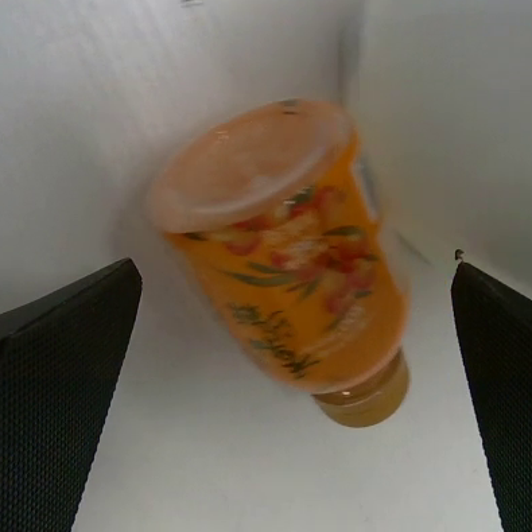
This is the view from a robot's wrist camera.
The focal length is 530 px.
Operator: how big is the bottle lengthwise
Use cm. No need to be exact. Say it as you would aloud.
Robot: Nine centimetres
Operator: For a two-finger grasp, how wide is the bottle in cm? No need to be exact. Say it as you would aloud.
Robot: Five centimetres
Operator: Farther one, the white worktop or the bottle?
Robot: The white worktop
